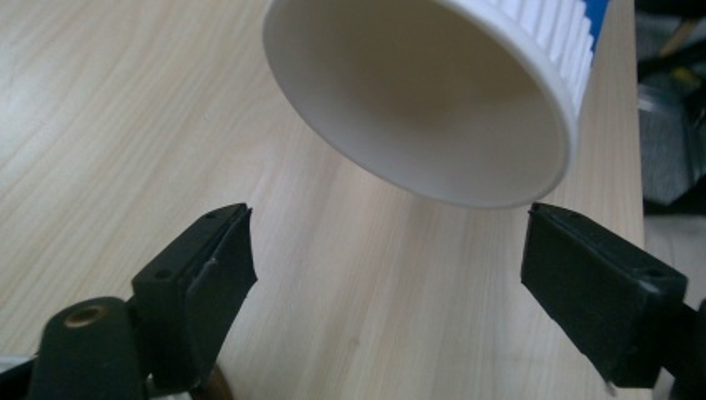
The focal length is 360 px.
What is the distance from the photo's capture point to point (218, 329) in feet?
0.26

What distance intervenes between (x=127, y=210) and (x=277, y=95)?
0.11m

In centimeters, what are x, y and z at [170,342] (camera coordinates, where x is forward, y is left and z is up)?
(6.6, 3.4, -2.6)

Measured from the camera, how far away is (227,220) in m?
0.08

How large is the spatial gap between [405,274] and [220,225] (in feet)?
0.43

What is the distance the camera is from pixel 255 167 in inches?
8.49

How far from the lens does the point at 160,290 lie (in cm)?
6.3

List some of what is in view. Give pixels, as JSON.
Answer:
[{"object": "cup", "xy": [433, 92]}]

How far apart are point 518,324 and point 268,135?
0.586 feet

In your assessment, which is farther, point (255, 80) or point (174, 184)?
point (255, 80)

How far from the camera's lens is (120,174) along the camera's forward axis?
0.678ft

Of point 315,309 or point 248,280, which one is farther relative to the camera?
point 315,309

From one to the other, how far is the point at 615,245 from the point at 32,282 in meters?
0.24

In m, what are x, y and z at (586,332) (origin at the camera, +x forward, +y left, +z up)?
(0.071, -0.046, -0.026)

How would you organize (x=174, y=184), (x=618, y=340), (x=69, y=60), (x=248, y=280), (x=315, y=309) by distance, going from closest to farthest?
(x=618, y=340) < (x=248, y=280) < (x=315, y=309) < (x=174, y=184) < (x=69, y=60)

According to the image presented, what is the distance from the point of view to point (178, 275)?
6.5 centimetres

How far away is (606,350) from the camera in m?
0.07

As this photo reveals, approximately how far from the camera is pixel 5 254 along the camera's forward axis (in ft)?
0.60
